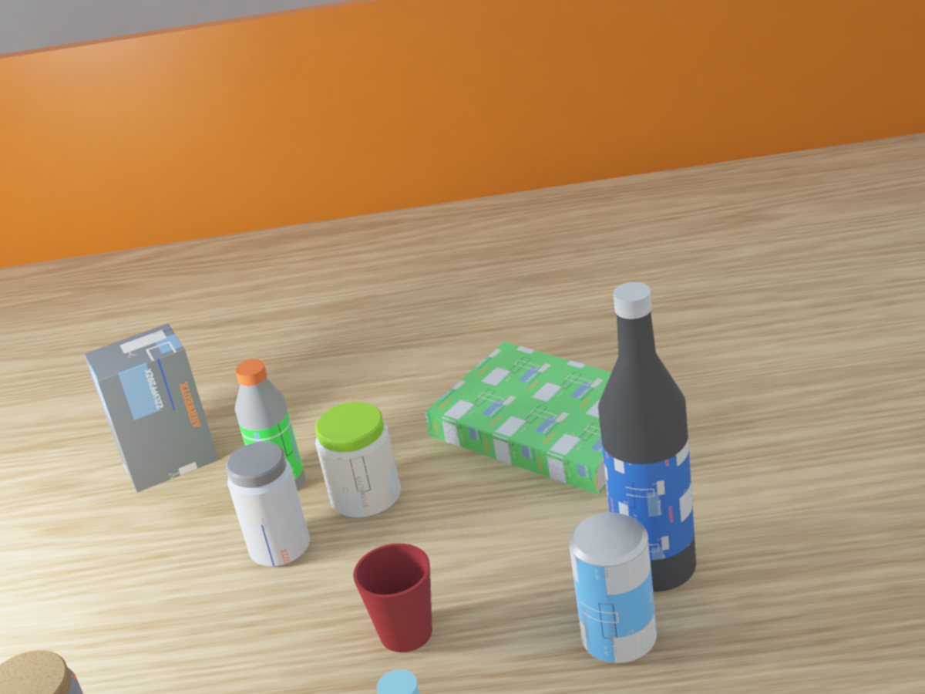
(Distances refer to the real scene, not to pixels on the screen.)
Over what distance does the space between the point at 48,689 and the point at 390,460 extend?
415 mm

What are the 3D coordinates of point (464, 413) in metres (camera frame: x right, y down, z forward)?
(0.002, 0.072, 1.455)

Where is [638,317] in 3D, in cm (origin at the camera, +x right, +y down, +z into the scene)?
(14.4, -2.4, 110.1)

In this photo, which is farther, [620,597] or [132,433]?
[132,433]

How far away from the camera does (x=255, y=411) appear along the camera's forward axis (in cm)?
137.6

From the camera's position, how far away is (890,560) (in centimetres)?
122.7

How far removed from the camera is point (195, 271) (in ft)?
6.206

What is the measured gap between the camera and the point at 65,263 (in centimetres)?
197.0

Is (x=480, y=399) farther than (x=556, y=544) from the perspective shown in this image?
Yes

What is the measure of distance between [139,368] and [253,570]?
248mm

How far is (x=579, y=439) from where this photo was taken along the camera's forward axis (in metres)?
1.388

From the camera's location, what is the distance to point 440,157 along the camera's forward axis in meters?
1.918

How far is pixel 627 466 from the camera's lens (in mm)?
1162

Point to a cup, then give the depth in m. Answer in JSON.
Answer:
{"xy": [402, 610], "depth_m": 1.180}

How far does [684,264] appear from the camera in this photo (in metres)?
1.716

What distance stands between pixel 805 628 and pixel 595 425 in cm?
32.6

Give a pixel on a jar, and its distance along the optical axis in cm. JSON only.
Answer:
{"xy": [267, 503], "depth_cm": 129.2}

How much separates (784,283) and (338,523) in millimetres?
638

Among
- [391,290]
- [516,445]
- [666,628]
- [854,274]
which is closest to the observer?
[666,628]
